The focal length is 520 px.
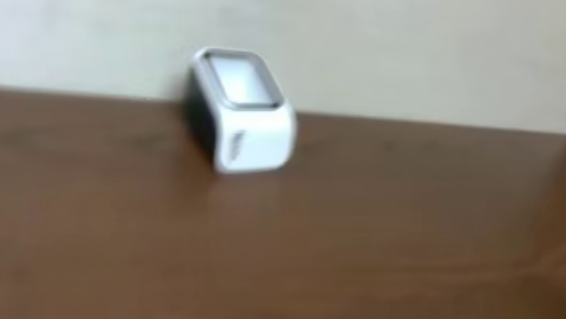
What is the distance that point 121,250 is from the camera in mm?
407

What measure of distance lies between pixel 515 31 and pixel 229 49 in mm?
469

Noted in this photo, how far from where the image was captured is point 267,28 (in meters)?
0.647

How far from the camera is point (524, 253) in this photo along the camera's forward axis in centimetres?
56.5

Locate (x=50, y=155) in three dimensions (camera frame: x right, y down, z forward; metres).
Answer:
(-0.205, -0.003, 0.487)

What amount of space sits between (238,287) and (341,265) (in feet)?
0.338

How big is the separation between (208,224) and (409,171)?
30.8 cm

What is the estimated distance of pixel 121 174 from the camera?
0.492 m

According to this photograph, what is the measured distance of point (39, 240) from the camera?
394 millimetres

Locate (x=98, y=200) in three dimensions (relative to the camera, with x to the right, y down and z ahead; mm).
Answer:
(-152, 35, 452)

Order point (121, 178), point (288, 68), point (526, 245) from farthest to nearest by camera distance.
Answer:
point (288, 68) > point (526, 245) > point (121, 178)

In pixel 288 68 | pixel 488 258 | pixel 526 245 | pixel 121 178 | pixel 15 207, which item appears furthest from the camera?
pixel 288 68

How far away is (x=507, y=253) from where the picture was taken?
554 millimetres

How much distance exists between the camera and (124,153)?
52.2cm

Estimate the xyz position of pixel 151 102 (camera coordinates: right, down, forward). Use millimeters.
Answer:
(-150, -66, 631)

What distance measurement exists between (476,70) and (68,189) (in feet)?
2.077

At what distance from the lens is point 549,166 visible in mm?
827

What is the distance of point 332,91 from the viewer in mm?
731

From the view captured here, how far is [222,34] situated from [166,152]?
0.169m

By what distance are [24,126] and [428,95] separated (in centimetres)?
55.7

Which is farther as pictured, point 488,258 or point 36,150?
point 488,258

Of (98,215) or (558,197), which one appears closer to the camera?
(98,215)

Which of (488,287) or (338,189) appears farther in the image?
(338,189)
